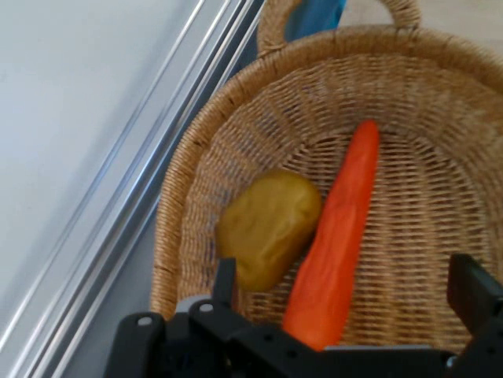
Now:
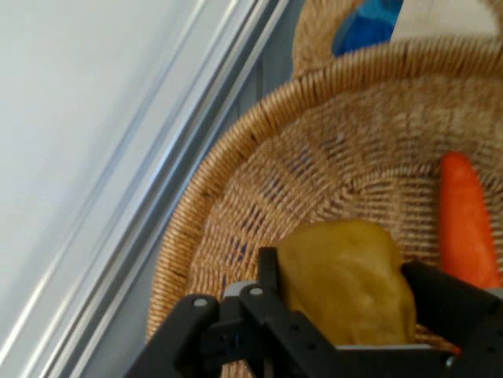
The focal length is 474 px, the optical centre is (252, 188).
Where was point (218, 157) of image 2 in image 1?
[206, 114]
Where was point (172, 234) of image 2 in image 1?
[172, 170]
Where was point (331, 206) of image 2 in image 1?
[293, 158]
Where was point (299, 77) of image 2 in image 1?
[262, 56]
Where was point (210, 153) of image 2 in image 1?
[199, 112]
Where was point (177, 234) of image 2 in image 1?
[176, 170]
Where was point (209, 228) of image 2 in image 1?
[199, 171]
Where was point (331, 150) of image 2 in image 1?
[291, 115]
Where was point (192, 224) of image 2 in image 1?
[187, 165]
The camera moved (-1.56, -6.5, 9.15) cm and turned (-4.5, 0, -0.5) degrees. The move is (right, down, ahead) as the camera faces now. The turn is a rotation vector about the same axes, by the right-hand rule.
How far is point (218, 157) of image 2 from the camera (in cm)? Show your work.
In image 1: (206, 114)
Lens distortion: small
Corrected for the turn = (206, 114) rotated by (4.5, 0, 0.5) degrees = (206, 75)
Disparity in y = 75 - 157 = -82 px
Pixels from centre = 75 - 188 = -113 px
Depth = (focal length * move down - pixels from centre * move ahead) / disparity = (474 * (-6.5) - (-113) * 9.15) / (-82) = (-3081 - (-1033.95)) / (-82) = -2047.05 / (-82) = 25.0 cm
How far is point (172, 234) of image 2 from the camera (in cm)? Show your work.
In image 1: (172, 170)
Lens distortion: small
Corrected for the turn = (172, 170) rotated by (4.5, 0, 0.5) degrees = (172, 132)
Disparity in y = 132 - 234 = -102 px
Pixels from centre = 132 - 188 = -56 px
Depth = (focal length * move down - pixels from centre * move ahead) / disparity = (474 * (-6.5) - (-56) * 9.15) / (-102) = (-3081 - (-512.4)) / (-102) = -2568.6 / (-102) = 25.2 cm
